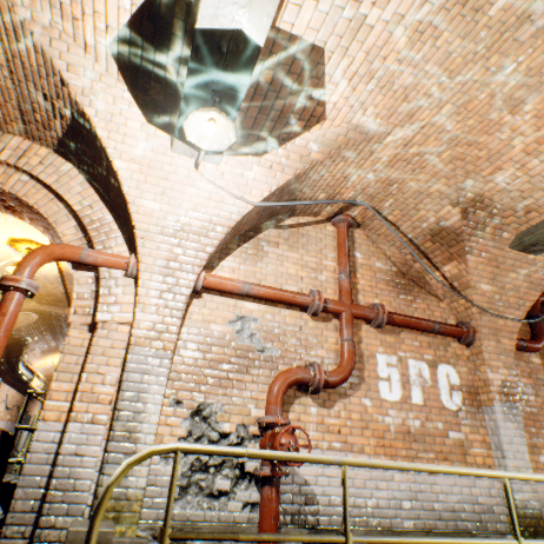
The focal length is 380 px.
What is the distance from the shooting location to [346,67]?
11.6 ft

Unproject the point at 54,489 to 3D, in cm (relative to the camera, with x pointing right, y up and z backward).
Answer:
(-197, -195, -351)

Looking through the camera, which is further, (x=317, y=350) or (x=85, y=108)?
(x=317, y=350)

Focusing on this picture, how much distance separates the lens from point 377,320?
5401 mm

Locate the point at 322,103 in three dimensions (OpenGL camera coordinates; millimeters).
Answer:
(530, 1811, -3914)

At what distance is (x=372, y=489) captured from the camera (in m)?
4.65

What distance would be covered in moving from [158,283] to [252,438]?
2067 millimetres

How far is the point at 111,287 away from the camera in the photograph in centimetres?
435

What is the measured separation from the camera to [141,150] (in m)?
4.17

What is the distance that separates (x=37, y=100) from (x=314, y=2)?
3303 millimetres

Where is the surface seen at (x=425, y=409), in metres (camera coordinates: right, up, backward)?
(2.10, -1.86, -5.35)

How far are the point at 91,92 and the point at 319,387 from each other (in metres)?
4.19

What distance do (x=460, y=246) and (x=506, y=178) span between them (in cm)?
115

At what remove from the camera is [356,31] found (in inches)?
126

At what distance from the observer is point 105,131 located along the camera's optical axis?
13.2ft

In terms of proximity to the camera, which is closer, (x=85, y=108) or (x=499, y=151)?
(x=85, y=108)

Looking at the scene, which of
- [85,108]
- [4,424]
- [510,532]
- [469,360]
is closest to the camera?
[85,108]

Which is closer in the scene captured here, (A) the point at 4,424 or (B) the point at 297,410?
(B) the point at 297,410

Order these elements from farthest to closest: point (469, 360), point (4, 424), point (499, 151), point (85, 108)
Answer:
point (4, 424) > point (469, 360) > point (499, 151) > point (85, 108)

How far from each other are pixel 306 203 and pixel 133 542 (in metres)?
4.03

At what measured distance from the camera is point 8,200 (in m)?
4.73

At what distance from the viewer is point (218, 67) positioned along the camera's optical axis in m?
3.24

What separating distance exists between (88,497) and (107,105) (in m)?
3.86
